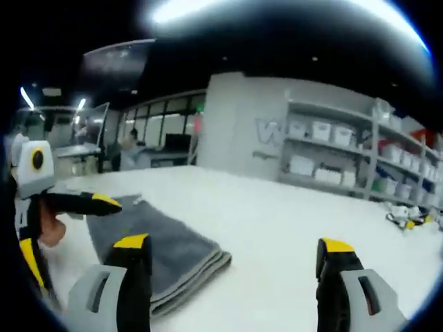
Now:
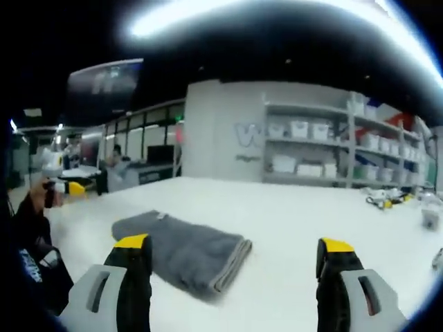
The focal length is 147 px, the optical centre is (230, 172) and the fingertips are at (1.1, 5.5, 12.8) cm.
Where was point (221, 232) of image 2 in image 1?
[194, 233]
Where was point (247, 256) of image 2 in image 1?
[224, 269]
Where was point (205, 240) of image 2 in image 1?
[173, 238]
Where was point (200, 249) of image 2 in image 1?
[166, 247]
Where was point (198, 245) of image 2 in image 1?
[164, 241]
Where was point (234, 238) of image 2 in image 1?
[206, 246]
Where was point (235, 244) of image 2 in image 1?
[205, 254]
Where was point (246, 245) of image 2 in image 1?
[222, 258]
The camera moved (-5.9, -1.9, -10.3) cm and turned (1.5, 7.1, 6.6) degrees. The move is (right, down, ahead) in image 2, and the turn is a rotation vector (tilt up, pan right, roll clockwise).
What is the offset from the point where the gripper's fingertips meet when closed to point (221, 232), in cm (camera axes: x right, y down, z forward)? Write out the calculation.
In image 1: (194, 233)
Lens distortion: small
Without the rotation = (194, 233) rotated by (-1.5, -7.1, -6.6) degrees = (181, 245)
Disparity in x = 181 − 221 = -40 px
Pixels from centre = 181 − 230 = -49 px
Depth = (focal length × move right − pixels from centre × move ahead) ÷ disparity = (147 × (-5.9) − (-49) × (-10.3)) ÷ (-40) = (-867.3 − 504.7) ÷ (-40) = -1372 ÷ (-40) = 34.3 cm
Right of the camera ≈ -2.3 cm
Down from the camera ≈ 14.8 cm
From the fingertips = (right, down, depth) − fingertips = (-2.3, 14.8, 34.3) − (1.1, 5.5, 12.8) = (-3.4, 9.3, 21.5) cm
Is that point where the fingertips would close? no
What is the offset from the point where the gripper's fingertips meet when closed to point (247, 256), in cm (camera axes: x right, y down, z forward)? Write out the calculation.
In image 1: (224, 269)
Lens distortion: too large to triangulate
Depth ≈ 28.8 cm
Right of the camera ≈ 3.8 cm
Down from the camera ≈ 19.0 cm
From the fingertips = (right, down, depth) − fingertips = (3.8, 19.0, 28.8) − (1.1, 5.5, 12.8) = (2.7, 13.5, 16.0) cm
Is that point where the fingertips would close? no
